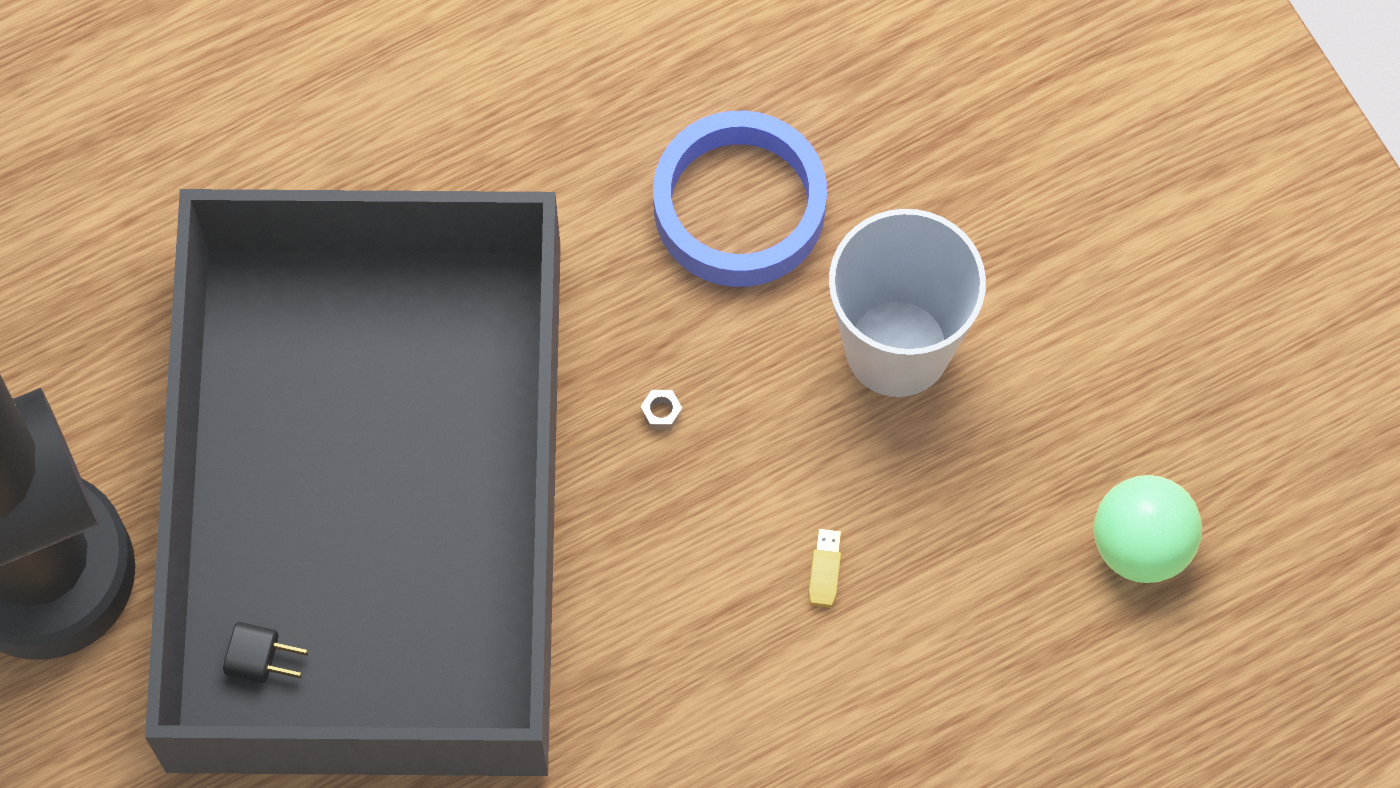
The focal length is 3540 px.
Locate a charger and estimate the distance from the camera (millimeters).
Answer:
(255, 653), 1854 millimeters

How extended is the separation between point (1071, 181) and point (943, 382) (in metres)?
0.140

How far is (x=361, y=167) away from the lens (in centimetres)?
196.8

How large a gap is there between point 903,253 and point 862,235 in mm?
41

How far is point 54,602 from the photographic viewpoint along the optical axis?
72.69 inches

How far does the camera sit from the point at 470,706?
6.103ft

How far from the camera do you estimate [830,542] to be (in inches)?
74.32

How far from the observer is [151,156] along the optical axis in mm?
1971

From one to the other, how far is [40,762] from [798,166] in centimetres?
52.2

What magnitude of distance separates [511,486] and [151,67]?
12.76 inches

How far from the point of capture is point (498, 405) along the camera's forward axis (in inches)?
75.48

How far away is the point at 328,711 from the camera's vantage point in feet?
6.100

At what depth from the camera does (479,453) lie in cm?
190.8

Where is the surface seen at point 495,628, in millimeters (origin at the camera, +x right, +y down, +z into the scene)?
(-108, 124, 1875)

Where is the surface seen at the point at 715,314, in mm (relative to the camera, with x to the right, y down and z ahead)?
(9, -44, 1938)

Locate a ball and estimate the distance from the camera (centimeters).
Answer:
(1147,529), 183.8 centimeters

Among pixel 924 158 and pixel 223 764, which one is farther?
pixel 924 158
